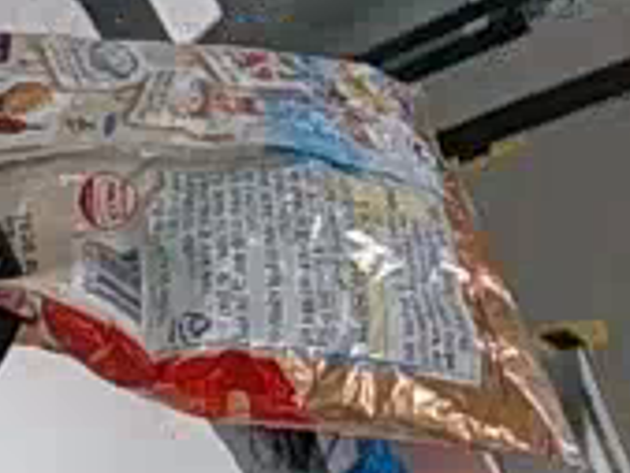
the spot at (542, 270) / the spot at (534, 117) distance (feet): 3.4
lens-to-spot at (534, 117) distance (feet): 4.1
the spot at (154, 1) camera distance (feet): 7.5
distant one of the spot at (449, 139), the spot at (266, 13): spot at (266, 13)
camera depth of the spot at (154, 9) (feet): 7.4
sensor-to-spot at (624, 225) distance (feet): 6.9
